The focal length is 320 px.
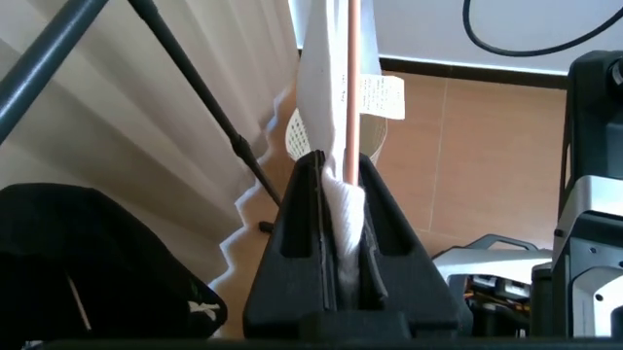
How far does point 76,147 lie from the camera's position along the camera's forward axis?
62.0 cm

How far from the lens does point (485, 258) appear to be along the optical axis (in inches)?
36.50

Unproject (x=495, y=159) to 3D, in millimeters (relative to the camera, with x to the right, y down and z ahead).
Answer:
(772, -71, 1299)

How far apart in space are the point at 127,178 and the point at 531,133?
1486mm

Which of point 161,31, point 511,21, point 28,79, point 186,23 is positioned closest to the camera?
point 28,79

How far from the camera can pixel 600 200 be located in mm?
381

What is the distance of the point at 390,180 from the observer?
4.503 ft

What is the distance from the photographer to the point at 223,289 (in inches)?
50.48

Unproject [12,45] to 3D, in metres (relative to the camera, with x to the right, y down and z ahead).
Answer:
(-0.472, -0.210, 0.493)

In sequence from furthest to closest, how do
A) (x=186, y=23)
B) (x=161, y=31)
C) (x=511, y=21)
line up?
1. (x=511, y=21)
2. (x=186, y=23)
3. (x=161, y=31)

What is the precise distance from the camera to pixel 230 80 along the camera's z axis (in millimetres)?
1041

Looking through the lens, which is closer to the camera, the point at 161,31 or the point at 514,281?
the point at 161,31

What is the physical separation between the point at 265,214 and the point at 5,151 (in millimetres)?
962

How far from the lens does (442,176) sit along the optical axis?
1.331 meters

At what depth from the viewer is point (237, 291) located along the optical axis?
127.3 cm

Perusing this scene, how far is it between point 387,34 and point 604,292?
1.407 m

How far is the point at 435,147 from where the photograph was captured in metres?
1.395

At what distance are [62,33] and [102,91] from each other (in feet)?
1.476

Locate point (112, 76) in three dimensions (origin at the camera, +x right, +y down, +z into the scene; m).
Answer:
(-0.410, -0.209, 0.646)

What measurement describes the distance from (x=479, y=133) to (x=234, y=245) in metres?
1.170

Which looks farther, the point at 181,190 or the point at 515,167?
the point at 515,167

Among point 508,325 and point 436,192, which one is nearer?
point 508,325

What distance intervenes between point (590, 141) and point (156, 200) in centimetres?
92.7
